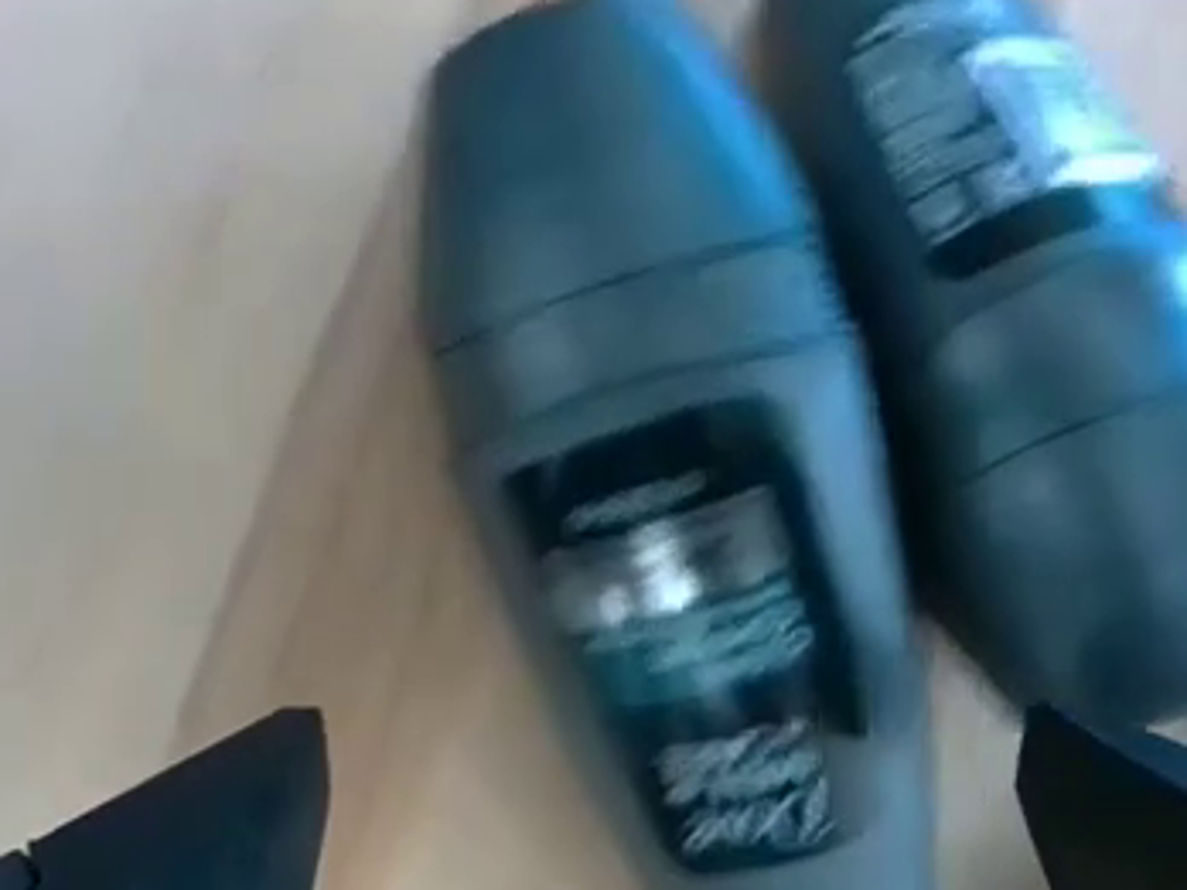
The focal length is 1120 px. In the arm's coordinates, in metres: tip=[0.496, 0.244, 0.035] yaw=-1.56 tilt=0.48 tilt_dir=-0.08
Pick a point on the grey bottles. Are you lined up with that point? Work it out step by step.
Grey bottles: pixel (683, 618)
Going straight down, the gripper lands at: (691, 766)
Error right in the image ~ -0.002 m
Error up in the image ~ 0.015 m
Image right, in the arm's axes = (cos(yaw), sin(yaw)) = (cos(-1.56), sin(-1.56)) = (0.011, -1.000)
Image up, in the arm's axes = (-sin(yaw), cos(yaw)) = (1.000, 0.011)
Move = error right * image right + error up * image up = -0.002 * (0.011, -1.000) + 0.015 * (1.000, 0.011) = (0.015, 0.002) m
Target = tip + move = (0.496, 0.244) + (0.015, 0.002) = (0.511, 0.246) m
Length of the move = sqrt(0.015**2 + 0.002**2) = 0.015 m
Lined up (within 0.02 m)? 0.015 < 0.02, so yes
